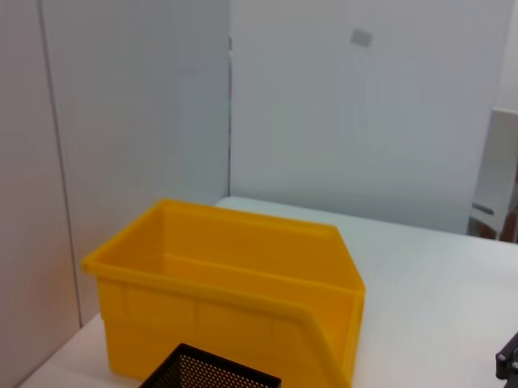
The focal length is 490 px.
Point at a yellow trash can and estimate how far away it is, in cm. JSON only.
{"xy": [223, 256], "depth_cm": 50.4}
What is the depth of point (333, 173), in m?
0.823
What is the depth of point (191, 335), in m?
0.393
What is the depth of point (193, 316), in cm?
38.2
